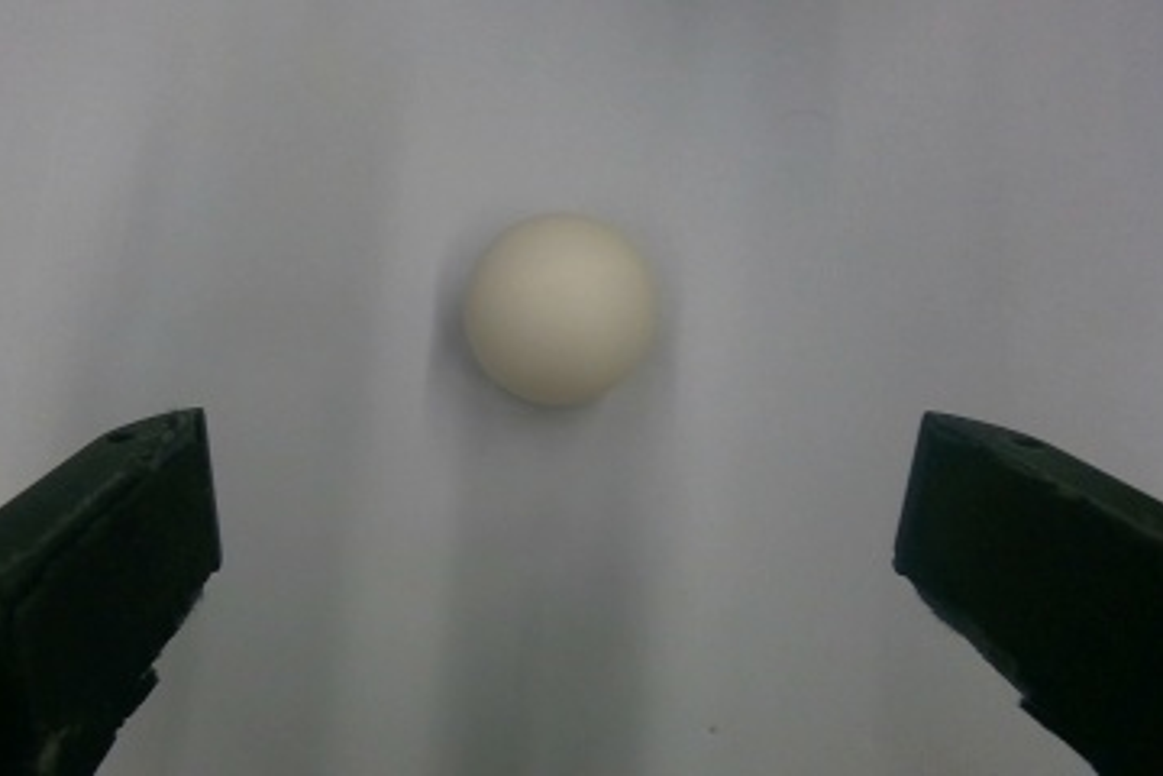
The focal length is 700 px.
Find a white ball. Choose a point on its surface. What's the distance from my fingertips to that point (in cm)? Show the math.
Where the fingertips would meet: pixel (554, 434), depth ≈ 11.4 cm
White ball: pixel (563, 286), depth ≈ 13.5 cm
Forward = object depth - fingertip depth = 13.5 - 11.4 = 2.1 cm
Right of the fingertips ≈ 0.4 cm
Down from the fingertips ≈ -2.7 cm
Straight-line distance = √(forward² + right² + down²) = √(2.1² + 0.4² + (-2.7)²) = 3.4 cm
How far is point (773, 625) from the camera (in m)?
0.159
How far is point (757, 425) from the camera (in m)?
0.167
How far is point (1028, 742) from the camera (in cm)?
15.3
